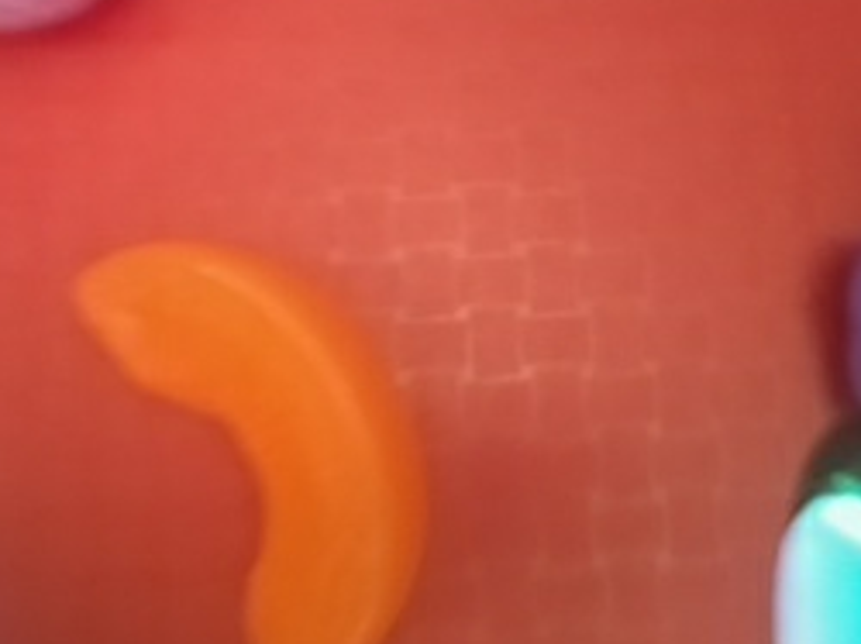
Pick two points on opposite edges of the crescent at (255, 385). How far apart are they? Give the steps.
Real size ≈ 5.3 cm
Edge pixels: (185, 241), (382, 643)
Size in pixels = √((382 − 185)² + (643 − 241)²) = 448 px
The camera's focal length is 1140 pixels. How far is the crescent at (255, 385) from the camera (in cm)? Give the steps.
Depth = focal length × real size ÷ size in pixels = 1140 × 5.3 ÷ 448 = 13.5 cm
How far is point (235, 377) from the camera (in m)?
0.14
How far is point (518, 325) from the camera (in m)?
0.15
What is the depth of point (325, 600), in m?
0.13
